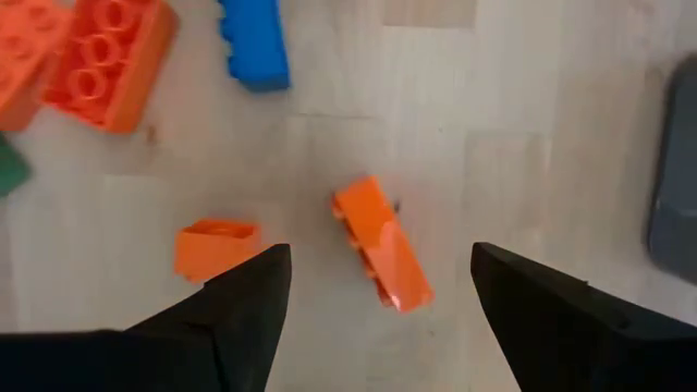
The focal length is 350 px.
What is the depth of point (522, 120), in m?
0.18
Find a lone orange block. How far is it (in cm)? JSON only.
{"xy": [380, 245], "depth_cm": 15.6}
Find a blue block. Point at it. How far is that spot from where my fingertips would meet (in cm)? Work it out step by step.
Where the fingertips would meet: at (385, 258), depth: about 10.9 cm
Blue block: at (253, 44), depth: about 14.3 cm
Ahead = object depth - fingertip depth = 14.3 - 10.9 = 3.4 cm
Right of the fingertips: about -5.0 cm
Down from the fingertips: about -8.2 cm
Distance = sqrt(ahead^2 + right^2 + down^2) = sqrt(3.4^2 + (-5.0)^2 + (-8.2)^2) = 10.2 cm
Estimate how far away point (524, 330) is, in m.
0.08
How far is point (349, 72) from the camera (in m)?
0.18
